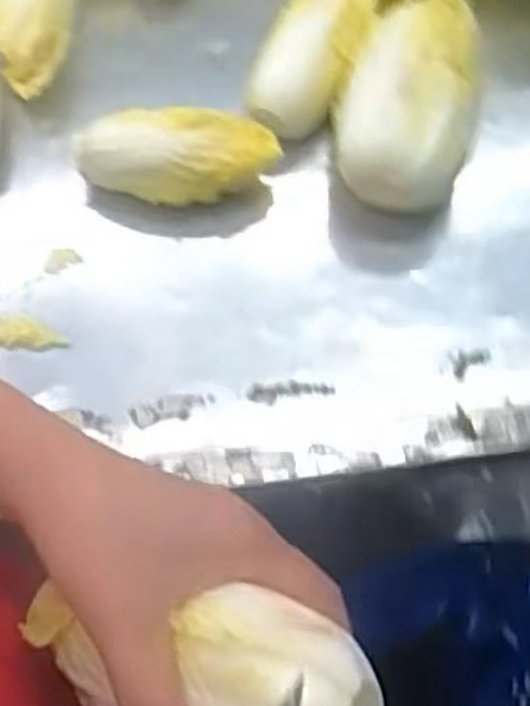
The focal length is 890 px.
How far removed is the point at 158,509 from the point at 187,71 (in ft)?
1.150

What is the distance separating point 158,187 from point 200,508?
23.6 cm

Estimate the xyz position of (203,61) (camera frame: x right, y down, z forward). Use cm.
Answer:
(-4.1, -19.6, 58.5)

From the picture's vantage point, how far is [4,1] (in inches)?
21.88

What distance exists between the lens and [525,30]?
588 mm

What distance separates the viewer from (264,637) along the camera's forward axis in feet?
0.997

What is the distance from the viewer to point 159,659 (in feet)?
1.004

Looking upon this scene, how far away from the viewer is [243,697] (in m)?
0.302

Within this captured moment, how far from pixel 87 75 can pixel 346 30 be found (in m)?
0.172

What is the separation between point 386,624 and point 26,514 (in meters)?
0.424

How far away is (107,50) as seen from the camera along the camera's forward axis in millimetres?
587

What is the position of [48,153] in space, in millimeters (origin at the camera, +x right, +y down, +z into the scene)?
(-135, -125, 544)

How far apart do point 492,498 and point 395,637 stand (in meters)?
0.238

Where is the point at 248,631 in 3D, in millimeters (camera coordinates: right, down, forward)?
(-6, 92, 307)

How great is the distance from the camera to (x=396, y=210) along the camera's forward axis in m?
0.518

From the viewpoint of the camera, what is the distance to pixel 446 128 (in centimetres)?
49.8

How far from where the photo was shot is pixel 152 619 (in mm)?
308

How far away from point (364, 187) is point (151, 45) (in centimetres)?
19.5
